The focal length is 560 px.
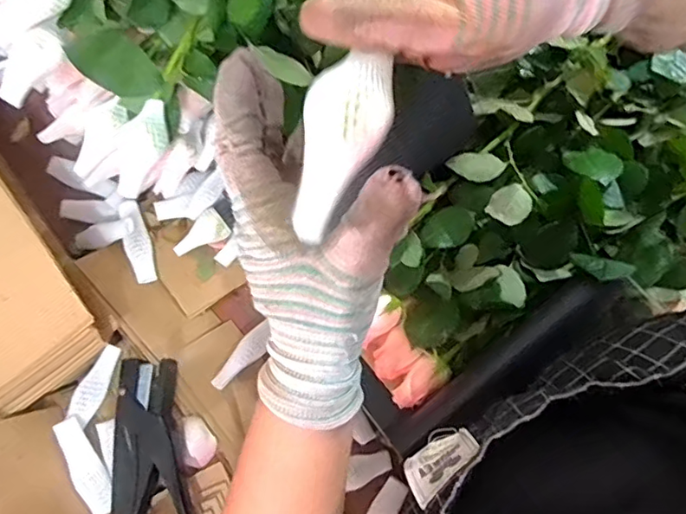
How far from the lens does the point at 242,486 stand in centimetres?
28.8

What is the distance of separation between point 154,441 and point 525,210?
36.6 cm

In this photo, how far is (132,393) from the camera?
506mm

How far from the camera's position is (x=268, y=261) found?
24.8 cm

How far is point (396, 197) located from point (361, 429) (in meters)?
0.372

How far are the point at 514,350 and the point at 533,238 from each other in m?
0.100

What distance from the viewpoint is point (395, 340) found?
1.526ft

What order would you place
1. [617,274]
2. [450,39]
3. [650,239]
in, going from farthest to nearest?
[650,239] > [617,274] > [450,39]

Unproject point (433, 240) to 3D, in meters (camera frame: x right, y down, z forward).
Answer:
(0.076, -0.014, 0.468)

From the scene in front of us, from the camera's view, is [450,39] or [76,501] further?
[76,501]

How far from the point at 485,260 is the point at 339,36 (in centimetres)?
29.3

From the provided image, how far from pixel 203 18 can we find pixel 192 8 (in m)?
0.011

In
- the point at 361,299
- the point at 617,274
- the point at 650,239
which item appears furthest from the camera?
the point at 650,239

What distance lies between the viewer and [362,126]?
219 mm

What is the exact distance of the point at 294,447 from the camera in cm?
28.4

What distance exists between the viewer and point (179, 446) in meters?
0.499

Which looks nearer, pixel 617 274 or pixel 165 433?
pixel 617 274

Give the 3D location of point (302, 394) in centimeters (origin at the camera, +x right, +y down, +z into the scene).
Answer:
(-1.9, 6.5, 26.6)

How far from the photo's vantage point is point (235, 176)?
0.809 feet

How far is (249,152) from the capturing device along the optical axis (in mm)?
249

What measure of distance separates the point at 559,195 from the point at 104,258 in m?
0.446

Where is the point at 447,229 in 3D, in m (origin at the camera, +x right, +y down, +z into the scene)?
(0.087, -0.023, 0.467)

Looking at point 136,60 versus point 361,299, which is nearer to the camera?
point 361,299
